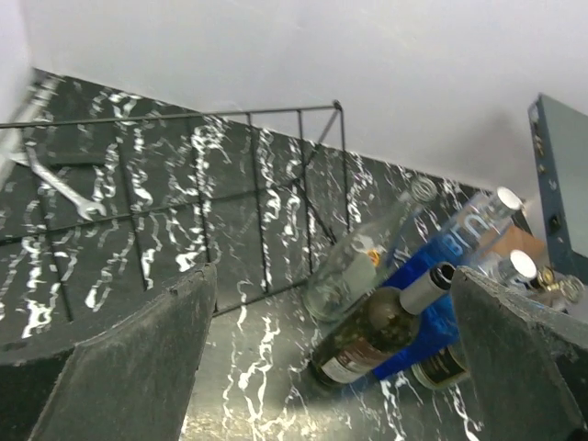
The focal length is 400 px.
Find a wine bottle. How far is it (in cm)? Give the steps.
Location: (376, 331)
Endpoints: (364, 301), (405, 345)
Apparent size = sqrt((405 - 364)^2 + (345 - 301)^2) = 60 px
Actual size ≈ 6.7 cm
Distance from the camera = focal length * actual size / apparent size = 400 * 6.7 / 60 = 44.7 cm
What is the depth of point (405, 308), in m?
0.429
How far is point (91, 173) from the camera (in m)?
0.613
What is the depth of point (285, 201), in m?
0.747
